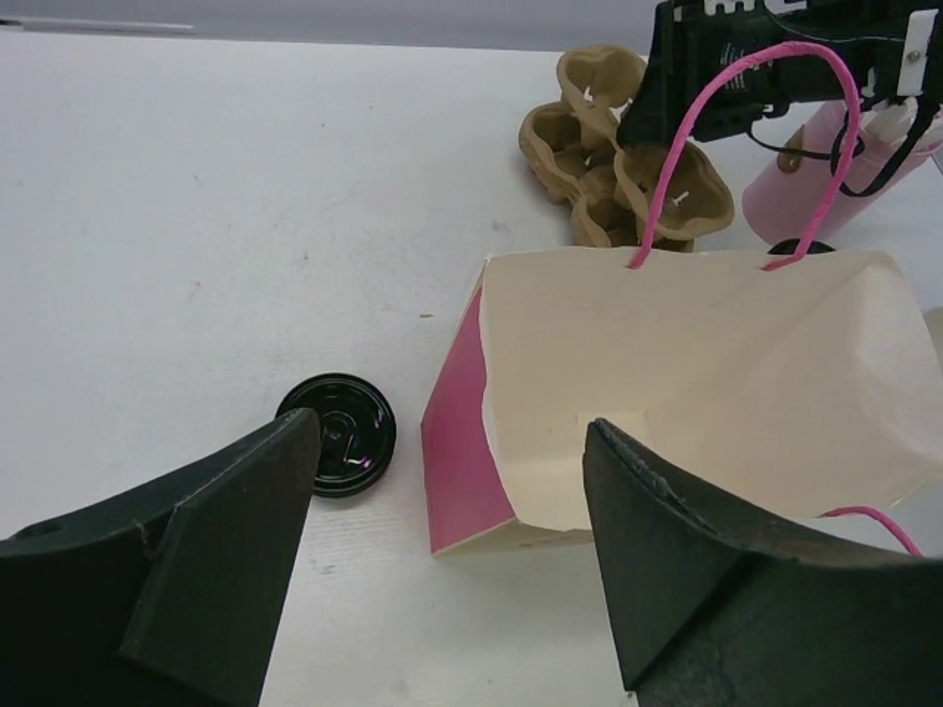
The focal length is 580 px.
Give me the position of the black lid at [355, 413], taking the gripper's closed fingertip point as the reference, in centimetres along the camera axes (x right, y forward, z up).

(-8.2, 29.7, -2.3)

